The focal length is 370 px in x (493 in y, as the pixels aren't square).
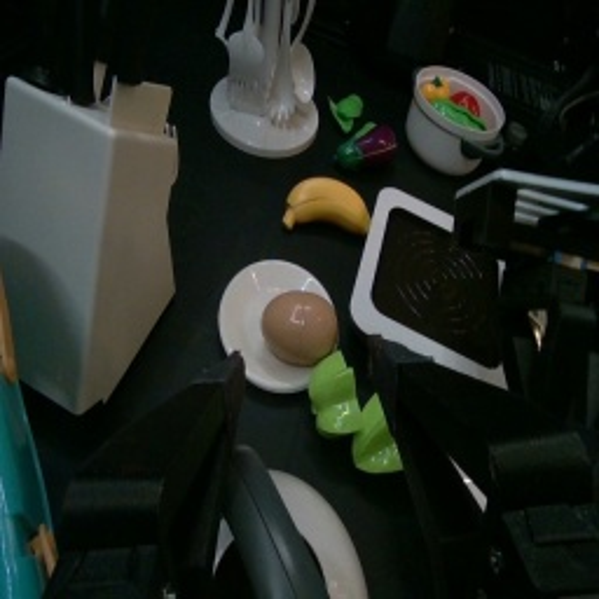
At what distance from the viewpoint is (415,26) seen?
1.832ft

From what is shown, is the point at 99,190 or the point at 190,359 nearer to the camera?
the point at 99,190

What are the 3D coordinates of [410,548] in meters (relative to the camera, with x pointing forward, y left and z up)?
(0.252, -0.076, -0.128)

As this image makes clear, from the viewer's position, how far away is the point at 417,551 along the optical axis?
25.1 cm

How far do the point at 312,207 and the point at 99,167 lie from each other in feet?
0.708

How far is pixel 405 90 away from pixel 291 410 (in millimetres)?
449

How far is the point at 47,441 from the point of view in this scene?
24.7 cm

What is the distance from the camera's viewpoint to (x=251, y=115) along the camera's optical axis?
0.443 meters

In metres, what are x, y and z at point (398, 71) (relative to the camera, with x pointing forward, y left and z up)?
(0.566, -0.152, 0.269)

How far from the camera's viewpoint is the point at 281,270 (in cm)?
33.9

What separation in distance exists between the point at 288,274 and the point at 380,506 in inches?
6.47

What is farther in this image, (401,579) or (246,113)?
(246,113)

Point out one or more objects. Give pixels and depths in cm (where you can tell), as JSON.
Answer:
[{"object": "banana", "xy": [326, 204], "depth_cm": 37.4}, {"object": "green pepper", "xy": [354, 403]}, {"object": "plate", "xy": [242, 324]}]

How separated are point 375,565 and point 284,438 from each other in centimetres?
8.9

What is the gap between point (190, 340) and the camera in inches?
11.88

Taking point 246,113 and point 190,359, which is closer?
point 190,359

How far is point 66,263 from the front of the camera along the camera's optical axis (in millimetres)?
213

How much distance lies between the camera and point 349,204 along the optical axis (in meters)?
0.375
